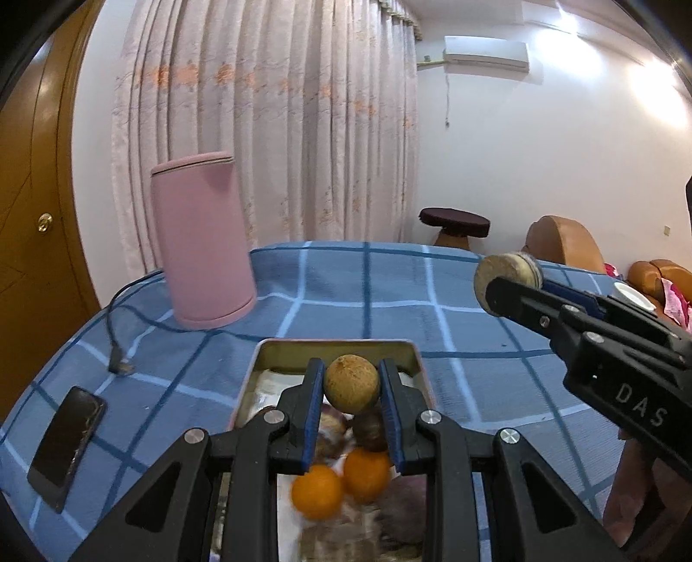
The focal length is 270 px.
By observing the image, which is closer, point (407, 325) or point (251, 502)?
point (251, 502)

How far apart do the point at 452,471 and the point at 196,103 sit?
1.09m

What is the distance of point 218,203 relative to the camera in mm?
280

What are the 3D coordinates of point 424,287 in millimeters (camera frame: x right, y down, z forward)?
(120, -16, 411)

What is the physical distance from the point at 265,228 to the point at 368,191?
0.95 metres

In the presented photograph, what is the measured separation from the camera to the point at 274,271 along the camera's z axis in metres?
0.43

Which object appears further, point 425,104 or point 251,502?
point 425,104

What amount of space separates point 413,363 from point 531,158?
259.6 centimetres

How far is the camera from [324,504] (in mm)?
127

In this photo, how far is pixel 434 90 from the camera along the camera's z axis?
6.212 feet

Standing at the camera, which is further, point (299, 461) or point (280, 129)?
point (280, 129)

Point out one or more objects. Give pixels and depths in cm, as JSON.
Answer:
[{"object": "round tan-brown fruit", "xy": [353, 384], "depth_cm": 10.5}, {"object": "rectangular metal tin tray", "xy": [337, 347], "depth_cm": 25.0}, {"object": "blue checked tablecloth", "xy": [476, 346], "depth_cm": 30.5}, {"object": "dark brown fruit", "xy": [368, 432], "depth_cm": 15.3}]

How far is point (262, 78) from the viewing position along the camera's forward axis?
0.84m

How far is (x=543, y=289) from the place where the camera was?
0.397 feet

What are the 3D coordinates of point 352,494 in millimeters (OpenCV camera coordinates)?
(2, 132, 144)

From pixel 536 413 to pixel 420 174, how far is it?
2609 millimetres

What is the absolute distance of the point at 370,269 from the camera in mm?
425

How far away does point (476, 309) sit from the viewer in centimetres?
37.9
